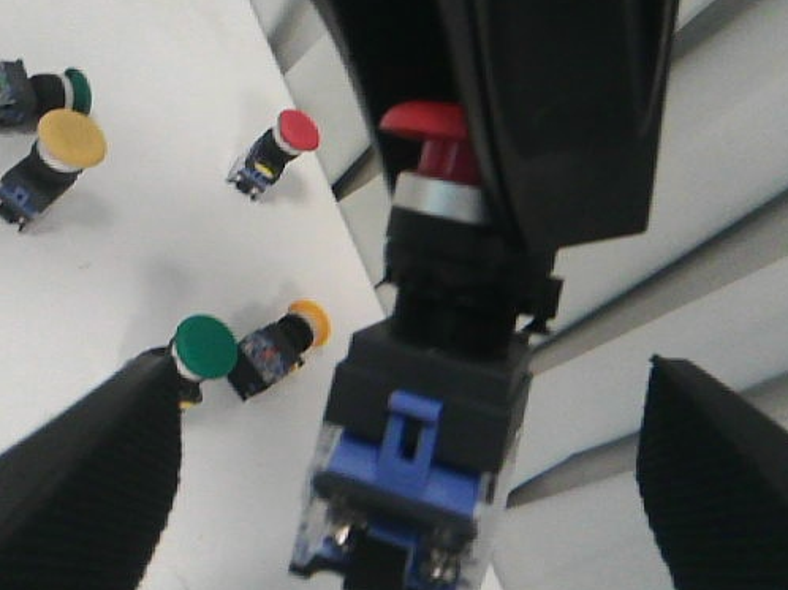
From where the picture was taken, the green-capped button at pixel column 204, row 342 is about 44.0 cm away.
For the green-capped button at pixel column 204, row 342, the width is 3.7 cm.
